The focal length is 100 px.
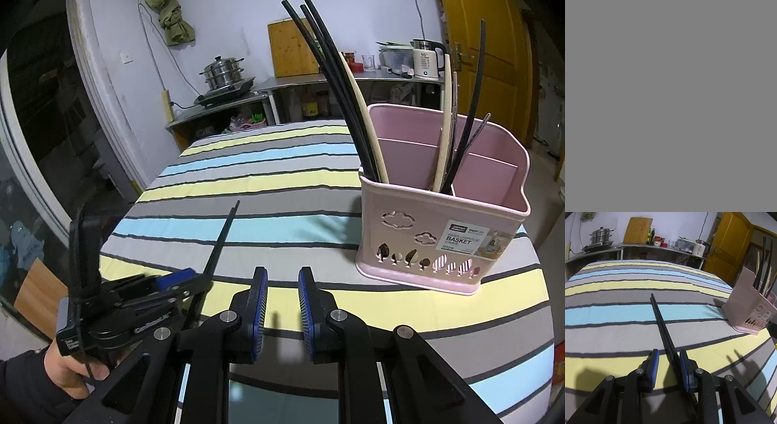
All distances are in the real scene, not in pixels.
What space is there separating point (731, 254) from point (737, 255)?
7.15 inches

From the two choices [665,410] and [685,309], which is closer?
[665,410]

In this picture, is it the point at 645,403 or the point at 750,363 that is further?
the point at 750,363

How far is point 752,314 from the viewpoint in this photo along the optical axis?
0.17 metres

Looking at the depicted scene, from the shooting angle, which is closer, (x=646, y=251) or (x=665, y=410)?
(x=665, y=410)

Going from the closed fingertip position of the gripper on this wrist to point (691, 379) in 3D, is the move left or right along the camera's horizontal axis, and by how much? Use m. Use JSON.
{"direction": "right", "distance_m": 0.019}

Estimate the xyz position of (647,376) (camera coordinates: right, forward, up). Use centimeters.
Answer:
(-1.9, 7.0, -4.7)

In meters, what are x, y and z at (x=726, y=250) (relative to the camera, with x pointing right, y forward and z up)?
(0.875, 1.137, 1.100)

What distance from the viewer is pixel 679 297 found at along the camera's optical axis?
9.19 inches

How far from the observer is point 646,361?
0.303 feet

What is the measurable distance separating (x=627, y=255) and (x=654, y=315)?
4.369 feet

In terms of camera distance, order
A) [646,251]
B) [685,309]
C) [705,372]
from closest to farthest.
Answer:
1. [705,372]
2. [685,309]
3. [646,251]

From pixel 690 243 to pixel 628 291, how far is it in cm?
138.1

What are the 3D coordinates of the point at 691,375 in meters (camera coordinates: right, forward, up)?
(0.017, 0.070, -0.046)

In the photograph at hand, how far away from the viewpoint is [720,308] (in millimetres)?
256

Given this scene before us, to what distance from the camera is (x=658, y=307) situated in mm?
189

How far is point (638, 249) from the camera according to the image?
1.08 m

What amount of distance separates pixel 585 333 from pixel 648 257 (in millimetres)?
1428

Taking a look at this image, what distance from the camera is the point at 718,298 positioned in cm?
29.8

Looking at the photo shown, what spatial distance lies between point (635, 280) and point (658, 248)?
3.018 ft

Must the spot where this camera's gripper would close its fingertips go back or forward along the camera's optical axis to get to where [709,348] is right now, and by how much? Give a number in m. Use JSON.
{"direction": "forward", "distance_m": 0.022}

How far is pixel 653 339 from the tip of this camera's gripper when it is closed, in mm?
30

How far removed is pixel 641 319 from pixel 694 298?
148 millimetres

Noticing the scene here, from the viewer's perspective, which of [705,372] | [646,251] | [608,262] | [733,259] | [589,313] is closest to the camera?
[705,372]

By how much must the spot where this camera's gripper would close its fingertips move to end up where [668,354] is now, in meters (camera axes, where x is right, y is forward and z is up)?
(-0.002, 0.000, -0.004)

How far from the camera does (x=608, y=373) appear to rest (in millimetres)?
88

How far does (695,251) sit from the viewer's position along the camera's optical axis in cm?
105.2
